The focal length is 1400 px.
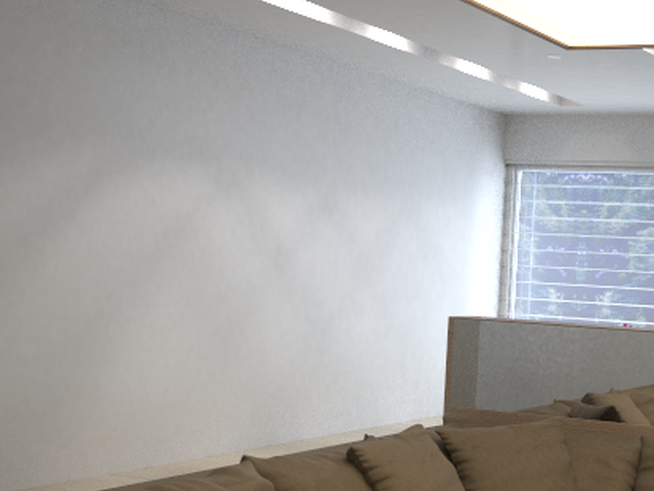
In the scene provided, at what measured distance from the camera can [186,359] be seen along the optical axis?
26.5ft

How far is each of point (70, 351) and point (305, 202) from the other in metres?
2.39

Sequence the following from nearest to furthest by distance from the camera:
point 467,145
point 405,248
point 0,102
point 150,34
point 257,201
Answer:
1. point 0,102
2. point 150,34
3. point 257,201
4. point 405,248
5. point 467,145

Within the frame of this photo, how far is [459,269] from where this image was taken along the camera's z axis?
37.0 feet

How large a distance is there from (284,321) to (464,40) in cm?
216

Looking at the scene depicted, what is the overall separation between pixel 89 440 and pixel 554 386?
128 inches

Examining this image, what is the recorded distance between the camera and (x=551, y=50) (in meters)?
8.27

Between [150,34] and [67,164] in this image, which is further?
[150,34]

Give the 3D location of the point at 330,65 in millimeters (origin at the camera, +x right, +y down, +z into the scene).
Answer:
(31, -1192, 9346)

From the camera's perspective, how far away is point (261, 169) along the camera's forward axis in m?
8.66

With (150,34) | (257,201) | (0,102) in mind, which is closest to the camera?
(0,102)

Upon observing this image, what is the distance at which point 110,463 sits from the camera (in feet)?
24.7

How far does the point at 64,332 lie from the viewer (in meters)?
7.16

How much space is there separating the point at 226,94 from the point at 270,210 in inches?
33.5

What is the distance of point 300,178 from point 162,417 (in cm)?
196

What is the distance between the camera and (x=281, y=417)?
8.99 metres

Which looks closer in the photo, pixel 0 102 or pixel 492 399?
pixel 492 399

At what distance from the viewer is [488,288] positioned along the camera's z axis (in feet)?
38.7

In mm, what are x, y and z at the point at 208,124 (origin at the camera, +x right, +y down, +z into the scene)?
(-675, -695, 8162)

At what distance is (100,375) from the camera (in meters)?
7.42

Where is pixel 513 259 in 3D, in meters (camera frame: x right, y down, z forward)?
(1.61, 0.12, 12.02)

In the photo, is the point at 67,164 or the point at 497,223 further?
the point at 497,223

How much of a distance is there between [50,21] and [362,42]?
2149 mm
